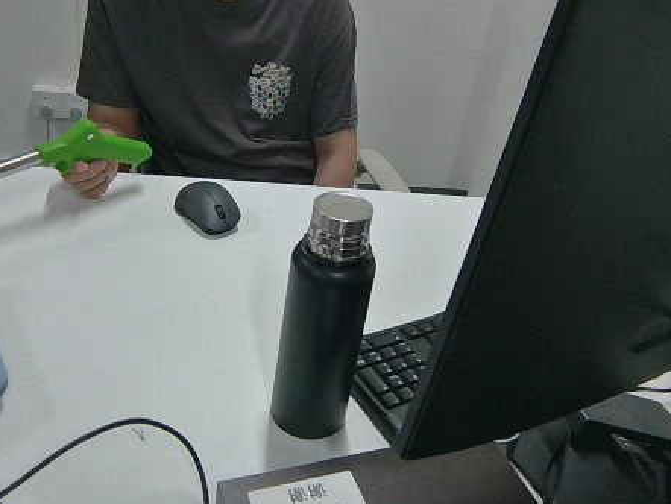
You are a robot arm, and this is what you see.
What width must the gripper clear to close on the black bottle? Answer in a sentence.
Answer: That'd be about 6.7 centimetres.
Which of the monitor @ 664,137 and the black bottle is the camera farther from? Answer in a sentence.
Answer: The black bottle is the farther one.
